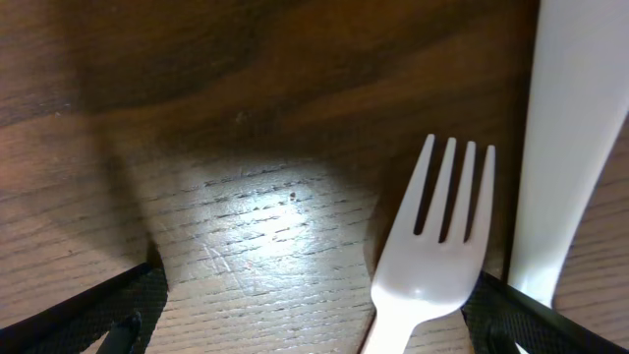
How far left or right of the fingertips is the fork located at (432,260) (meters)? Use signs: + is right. 0.031
